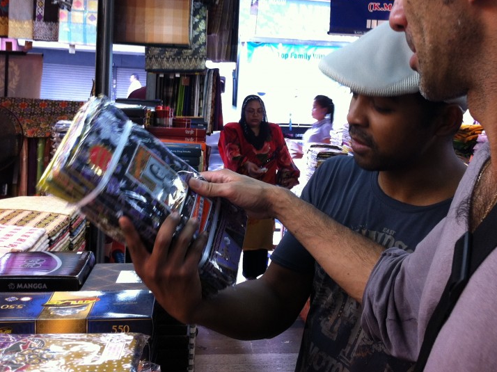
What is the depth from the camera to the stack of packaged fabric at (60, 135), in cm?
250.3
